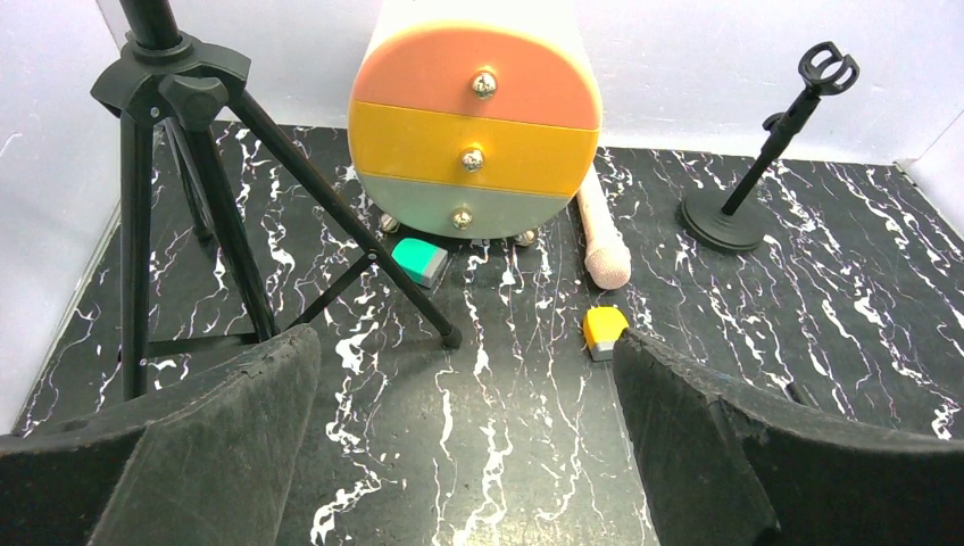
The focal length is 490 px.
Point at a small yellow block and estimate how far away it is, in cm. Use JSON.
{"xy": [604, 323], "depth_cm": 49.8}
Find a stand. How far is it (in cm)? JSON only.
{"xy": [175, 79], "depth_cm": 21.4}
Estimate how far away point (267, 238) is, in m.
0.538
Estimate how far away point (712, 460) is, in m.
0.089
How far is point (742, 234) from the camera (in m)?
0.626
